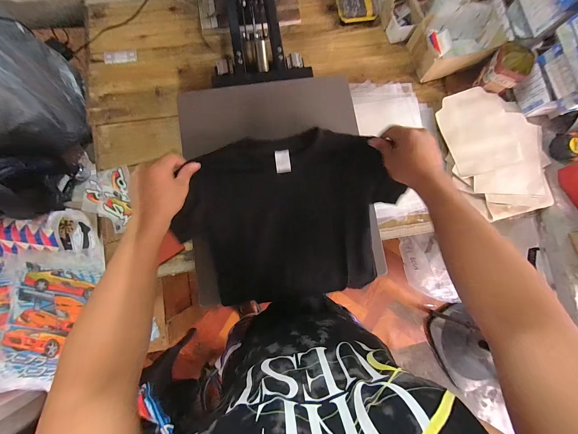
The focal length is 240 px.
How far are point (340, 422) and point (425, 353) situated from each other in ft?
4.756

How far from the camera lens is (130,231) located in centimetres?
34.4

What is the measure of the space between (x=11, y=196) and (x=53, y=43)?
0.514 meters

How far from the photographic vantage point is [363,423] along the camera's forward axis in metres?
0.202

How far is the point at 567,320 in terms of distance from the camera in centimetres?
25.8

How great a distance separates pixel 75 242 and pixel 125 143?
0.307 meters

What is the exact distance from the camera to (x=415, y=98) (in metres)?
0.714

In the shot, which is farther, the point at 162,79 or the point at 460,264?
the point at 162,79

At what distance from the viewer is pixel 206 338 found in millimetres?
1283

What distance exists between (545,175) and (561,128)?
0.157 meters

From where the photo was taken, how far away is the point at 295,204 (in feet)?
1.562

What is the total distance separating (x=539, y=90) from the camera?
648 mm

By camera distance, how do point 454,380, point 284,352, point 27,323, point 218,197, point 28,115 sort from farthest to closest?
1. point 454,380
2. point 27,323
3. point 28,115
4. point 218,197
5. point 284,352

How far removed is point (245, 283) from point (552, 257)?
85.1cm

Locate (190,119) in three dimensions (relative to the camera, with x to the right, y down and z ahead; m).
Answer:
(-0.204, -0.203, 0.509)

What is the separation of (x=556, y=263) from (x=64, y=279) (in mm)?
1353

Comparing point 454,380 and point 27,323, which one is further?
point 454,380

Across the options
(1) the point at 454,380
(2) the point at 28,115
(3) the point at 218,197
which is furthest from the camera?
(1) the point at 454,380

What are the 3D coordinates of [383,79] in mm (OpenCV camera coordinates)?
(277, -402, 717)

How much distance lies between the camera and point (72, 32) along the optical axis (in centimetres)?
77.1

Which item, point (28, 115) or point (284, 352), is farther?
point (28, 115)

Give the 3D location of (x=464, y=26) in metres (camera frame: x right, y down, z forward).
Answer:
(0.490, -0.532, 0.685)

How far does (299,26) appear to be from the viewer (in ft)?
2.408
